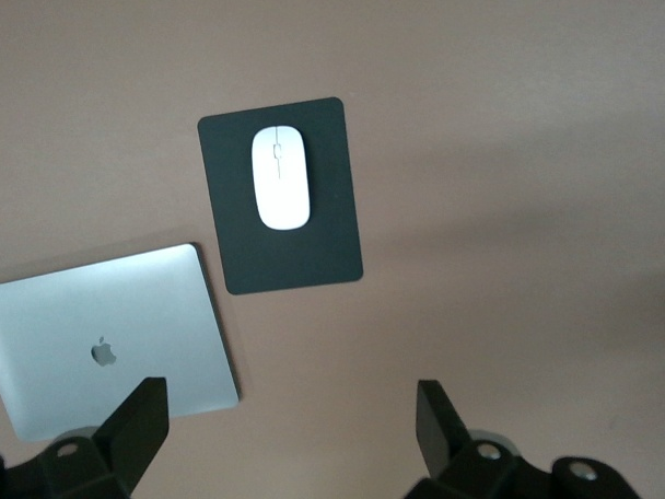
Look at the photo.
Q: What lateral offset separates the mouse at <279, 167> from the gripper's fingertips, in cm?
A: left by 3.2 cm
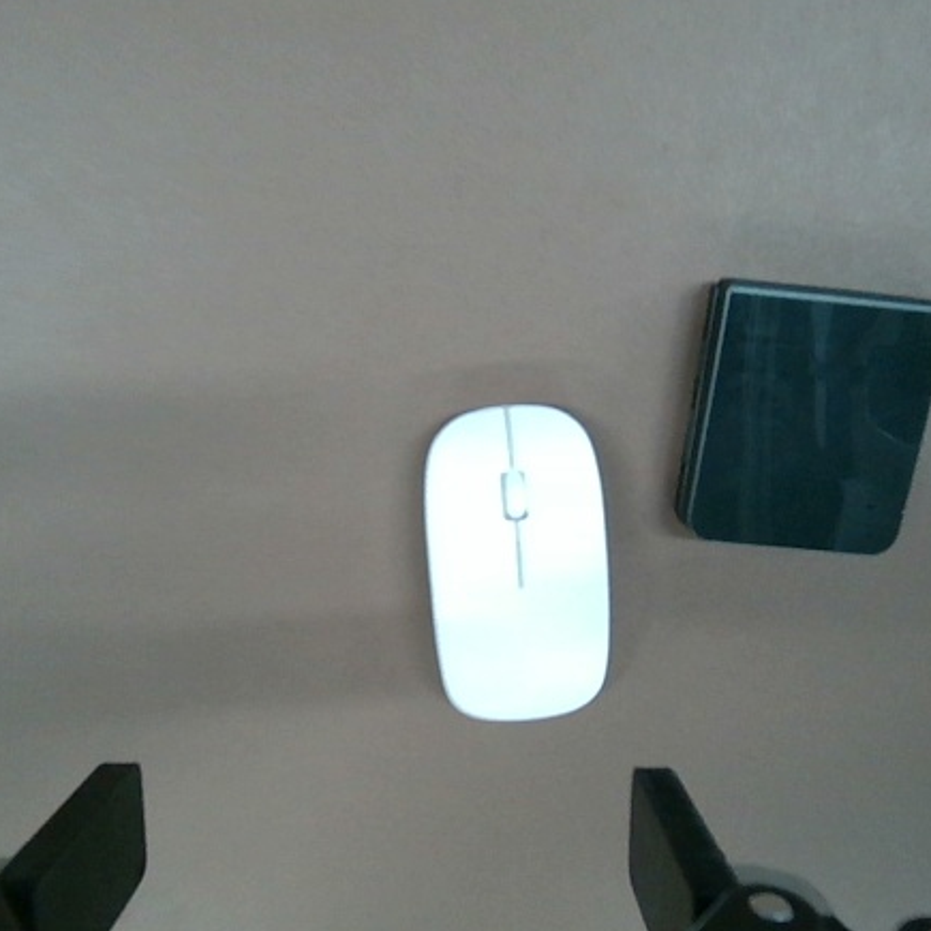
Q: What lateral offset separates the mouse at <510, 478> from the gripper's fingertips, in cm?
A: right by 3.4 cm
